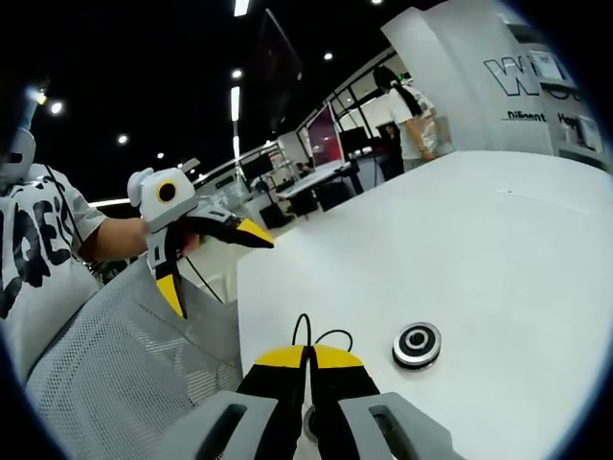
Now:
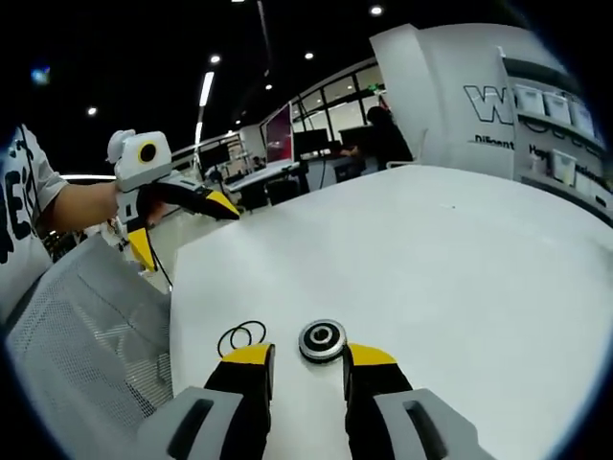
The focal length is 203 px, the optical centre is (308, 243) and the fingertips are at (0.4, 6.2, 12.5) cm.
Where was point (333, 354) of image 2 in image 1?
[429, 359]
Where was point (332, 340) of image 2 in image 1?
[429, 344]
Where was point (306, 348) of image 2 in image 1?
[402, 354]
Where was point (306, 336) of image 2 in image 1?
[401, 342]
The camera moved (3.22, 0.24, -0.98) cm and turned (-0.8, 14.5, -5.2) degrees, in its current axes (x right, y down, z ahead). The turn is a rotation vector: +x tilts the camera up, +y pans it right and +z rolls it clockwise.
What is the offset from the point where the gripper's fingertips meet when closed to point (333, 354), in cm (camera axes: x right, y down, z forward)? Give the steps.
In image 1: (429, 359)
Lens distortion: too large to triangulate
Depth ≈ 14.5 cm
Right of the camera ≈ 2.0 cm
Down from the camera ≈ 8.9 cm
Offset = (right, down, depth) - fingertips = (2.0, 8.9, 14.5) - (0.4, 6.2, 12.5) = (1.6, 2.7, 2.0) cm
Between the fingers? no
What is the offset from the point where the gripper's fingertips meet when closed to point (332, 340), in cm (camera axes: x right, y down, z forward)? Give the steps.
In image 1: (429, 344)
Lens distortion: too large to triangulate
Depth ≈ 15.4 cm
Right of the camera ≈ 2.0 cm
Down from the camera ≈ 8.0 cm
Offset = (right, down, depth) - fingertips = (2.0, 8.0, 15.4) - (0.4, 6.2, 12.5) = (1.6, 1.8, 2.9) cm
Between the fingers? no
